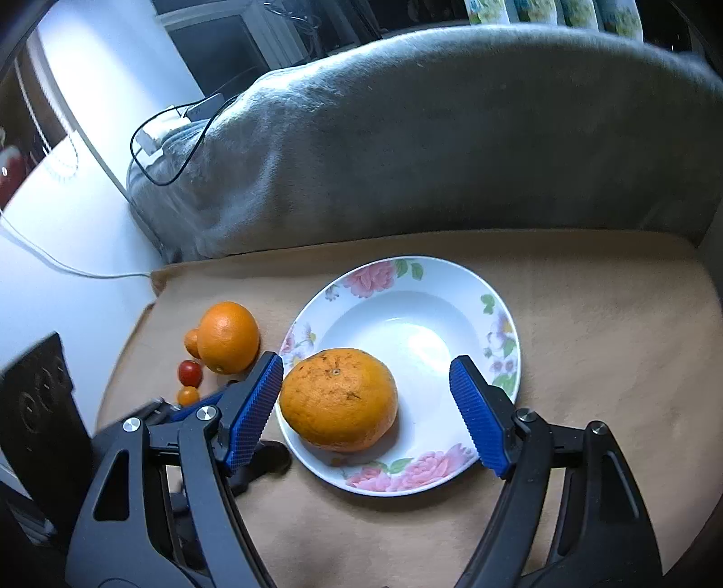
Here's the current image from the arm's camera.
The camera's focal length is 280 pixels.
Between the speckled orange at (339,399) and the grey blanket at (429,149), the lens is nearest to the speckled orange.
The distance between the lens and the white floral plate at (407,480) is 13 cm.
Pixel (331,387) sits 15 cm from the camera.
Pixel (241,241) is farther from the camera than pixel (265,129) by 11 cm.
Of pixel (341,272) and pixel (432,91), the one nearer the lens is pixel (432,91).
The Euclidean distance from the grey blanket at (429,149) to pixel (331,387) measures 17 cm.
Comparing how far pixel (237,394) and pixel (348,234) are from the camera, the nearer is pixel (237,394).
